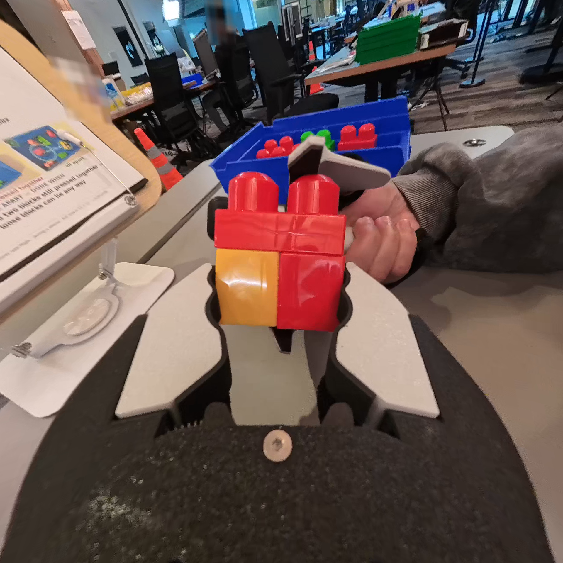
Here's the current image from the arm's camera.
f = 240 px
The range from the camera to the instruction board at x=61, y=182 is 238 mm.
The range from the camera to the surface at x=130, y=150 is 296 mm.
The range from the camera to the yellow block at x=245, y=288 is 117 mm.
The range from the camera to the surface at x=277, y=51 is 1919 mm.
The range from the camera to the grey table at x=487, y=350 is 200 mm.
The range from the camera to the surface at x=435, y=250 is 262 mm.
